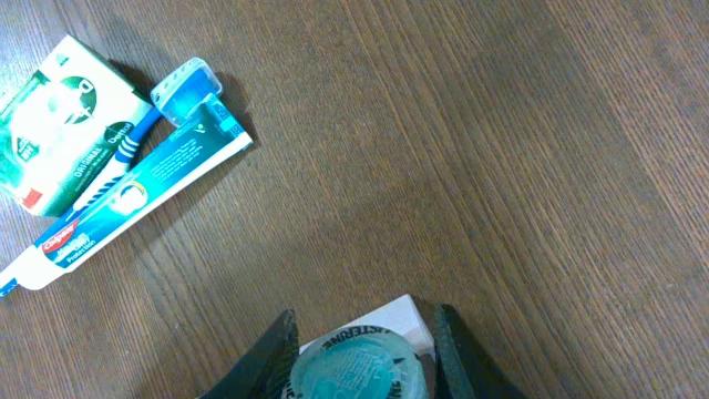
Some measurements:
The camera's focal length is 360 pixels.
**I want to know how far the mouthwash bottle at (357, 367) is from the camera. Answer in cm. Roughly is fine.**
7 cm

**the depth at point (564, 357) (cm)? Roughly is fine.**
18 cm

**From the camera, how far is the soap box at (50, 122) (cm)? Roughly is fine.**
19 cm

